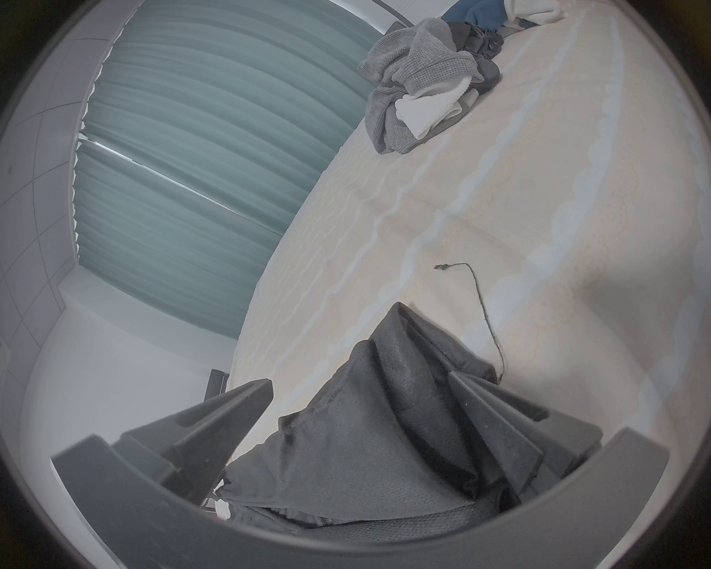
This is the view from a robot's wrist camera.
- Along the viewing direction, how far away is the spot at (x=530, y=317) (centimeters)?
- Approx. 6 cm
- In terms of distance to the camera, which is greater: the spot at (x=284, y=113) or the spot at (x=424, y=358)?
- The spot at (x=284, y=113)
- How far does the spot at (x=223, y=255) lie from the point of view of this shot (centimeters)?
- Approx. 153 cm
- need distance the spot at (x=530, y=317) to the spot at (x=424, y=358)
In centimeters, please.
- Approx. 6 cm
